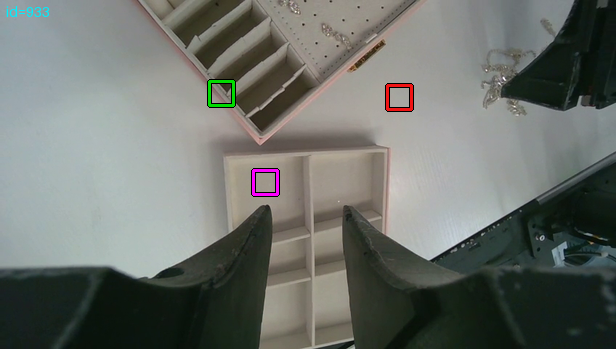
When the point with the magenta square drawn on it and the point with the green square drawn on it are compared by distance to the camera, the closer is the point with the green square drawn on it.
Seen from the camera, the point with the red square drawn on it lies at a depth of 348 mm.
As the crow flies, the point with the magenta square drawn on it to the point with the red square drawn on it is 176 mm.
